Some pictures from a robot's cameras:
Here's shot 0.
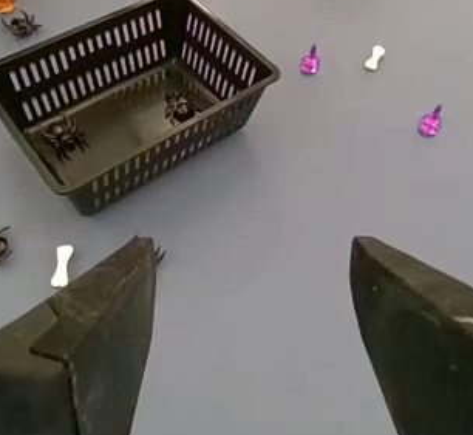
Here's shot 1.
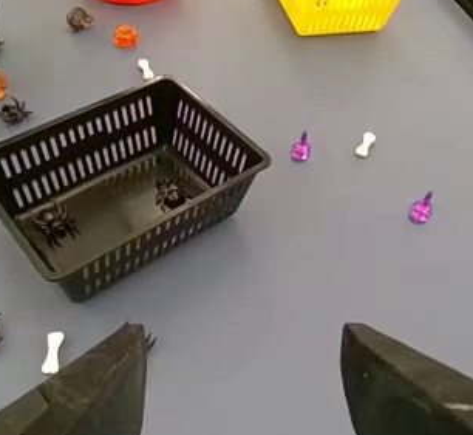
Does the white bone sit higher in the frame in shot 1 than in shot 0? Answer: No
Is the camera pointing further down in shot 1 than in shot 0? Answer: No
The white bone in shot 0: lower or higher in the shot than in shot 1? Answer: Higher
